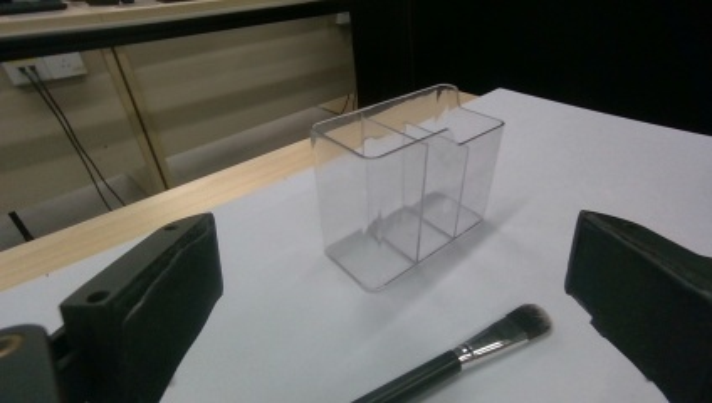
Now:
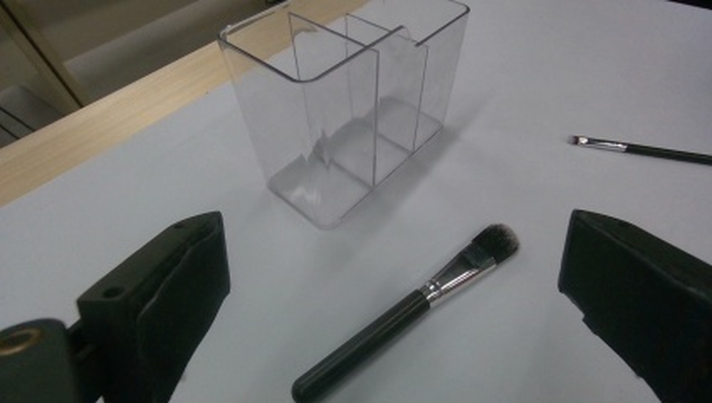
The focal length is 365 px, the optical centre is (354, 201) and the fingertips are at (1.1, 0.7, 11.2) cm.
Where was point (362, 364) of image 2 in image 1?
out of view
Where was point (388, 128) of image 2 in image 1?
[432, 216]
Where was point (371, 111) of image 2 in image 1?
[419, 201]
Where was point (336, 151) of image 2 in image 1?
[387, 231]
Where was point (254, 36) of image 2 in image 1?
[337, 131]
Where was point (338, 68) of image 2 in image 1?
[396, 151]
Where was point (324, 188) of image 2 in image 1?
[374, 258]
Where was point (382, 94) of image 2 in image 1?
[428, 189]
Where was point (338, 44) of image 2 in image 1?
[397, 141]
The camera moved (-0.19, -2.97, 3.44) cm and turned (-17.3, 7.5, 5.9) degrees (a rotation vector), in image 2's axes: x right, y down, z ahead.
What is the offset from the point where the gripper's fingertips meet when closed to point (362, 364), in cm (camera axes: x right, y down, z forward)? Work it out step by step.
In image 1: out of view, so can't triangulate
Depth by eye: about 16.6 cm
Right of the camera = (x - centre x) * depth / focal length = (362 - 354) * 16.6 / 365 = 0.4 cm
Down from the camera = (y - centre y) * depth / focal length = (364 - 201) * 16.6 / 365 = 7.4 cm
From the fingertips = (right, down, depth) - fingertips = (0.4, 7.4, 16.6) - (1.1, 0.7, 11.2) = (-0.7, 6.7, 5.4) cm
Would the fingertips close on that exact spot? no
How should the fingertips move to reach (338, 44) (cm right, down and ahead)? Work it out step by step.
In image 1: (397, 141)
Lens distortion: small
With the camera's turn undone = (397, 141) rotated by (17.3, -7.5, -5.9) degrees = (338, 17)
Parallax in y = 17 - 44 = -27 px
Pixels from centre = 17 - 201 = -184 px
Depth = (focal length * move down - pixels from centre * move ahead) / parallax = (365 * (-2.97) - (-184) * 3.44) / (-27) = (-1084.05 - (-632.96)) / (-27) = -451.09 / (-27) = 16.7 cm
Right of the camera = (x - centre x) * depth / focal length = (338 - 354) * 16.7 / 365 = -0.7 cm
Down from the camera = (y - centre y) * depth / focal length = (44 - 201) * 16.7 / 365 = -7.2 cm
From the fingertips = (right, down, depth) - fingertips = (-0.7, -7.2, 16.7) - (1.1, 0.7, 11.2) = (-1.8, -7.9, 5.5) cm
Would the fingertips close on that exact spot? no
